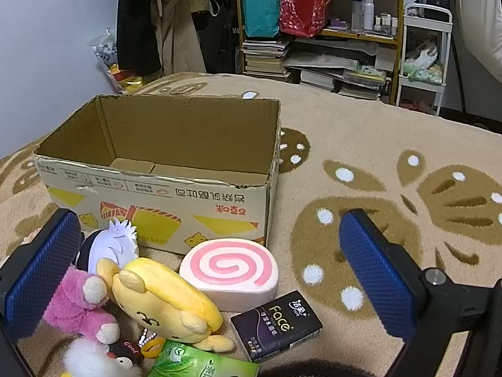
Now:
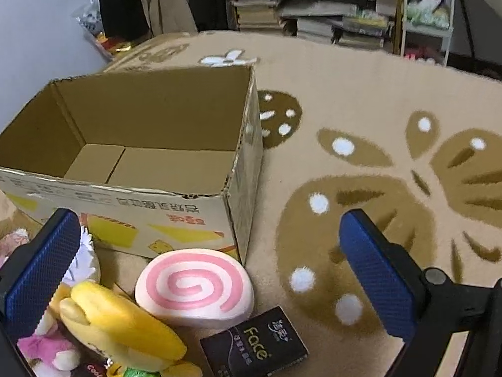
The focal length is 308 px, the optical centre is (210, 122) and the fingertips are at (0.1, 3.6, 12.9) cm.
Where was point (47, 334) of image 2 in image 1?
[93, 308]
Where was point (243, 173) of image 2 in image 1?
[273, 180]
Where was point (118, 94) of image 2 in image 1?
[158, 113]
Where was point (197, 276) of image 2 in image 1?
[235, 258]
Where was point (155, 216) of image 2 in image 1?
[204, 206]
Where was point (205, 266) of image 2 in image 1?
[241, 251]
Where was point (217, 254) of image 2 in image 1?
[251, 242]
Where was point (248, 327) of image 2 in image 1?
[273, 306]
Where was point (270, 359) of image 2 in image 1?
[292, 331]
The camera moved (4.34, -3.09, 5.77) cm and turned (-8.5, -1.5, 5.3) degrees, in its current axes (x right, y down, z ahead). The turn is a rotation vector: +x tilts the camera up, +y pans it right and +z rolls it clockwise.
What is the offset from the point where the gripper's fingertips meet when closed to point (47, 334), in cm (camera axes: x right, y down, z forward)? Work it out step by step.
Match in image 1: (93, 308)
Lens distortion: too large to triangulate
Depth ≈ 15.7 cm
Right of the camera ≈ -11.6 cm
Down from the camera ≈ 15.1 cm
From the fingertips = (right, down, depth) - fingertips = (-11.6, 15.1, 15.7) - (0.1, 3.6, 12.9) = (-11.7, 11.5, 2.8) cm
Between the fingers? no
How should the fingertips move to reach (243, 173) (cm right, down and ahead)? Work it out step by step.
Match in image 1: (273, 180)
Lens distortion: small
Without the rotation = (273, 180) rotated by (8.5, 1.5, -5.3) degrees = (283, 128)
Shift in y = 128 - 173 = -45 px
Pixels from centre = 128 - 122 = 6 px
Depth = (focal length * move down - pixels from centre * move ahead) / shift = (308 * (-3.09) - 6 * 5.77) / (-45) = (-951.72 - 34.62) / (-45) = -986.34 / (-45) = 21.9 cm
Right of the camera = (x - centre x) * depth / focal length = (243 - 210) * 21.9 / 308 = 2.3 cm
Down from the camera = (y - centre y) * depth / focal length = (173 - 122) * 21.9 / 308 = 3.6 cm
From the fingertips = (right, down, depth) - fingertips = (2.3, 3.6, 21.9) - (0.1, 3.6, 12.9) = (2.2, 0.0, 9.0) cm
Between the fingers? no
